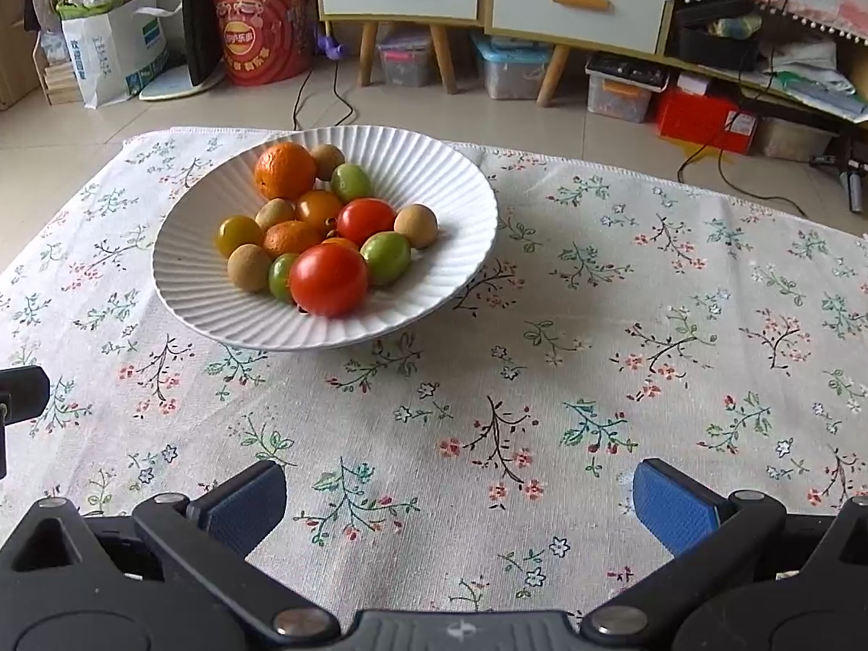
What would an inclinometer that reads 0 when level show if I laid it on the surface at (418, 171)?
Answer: Roughly 29°.
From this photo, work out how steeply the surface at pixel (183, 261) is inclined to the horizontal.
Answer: Roughly 29°.
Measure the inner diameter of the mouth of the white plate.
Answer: Roughly 19 centimetres.
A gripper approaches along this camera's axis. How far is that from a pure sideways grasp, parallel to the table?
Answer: Roughly 49°.
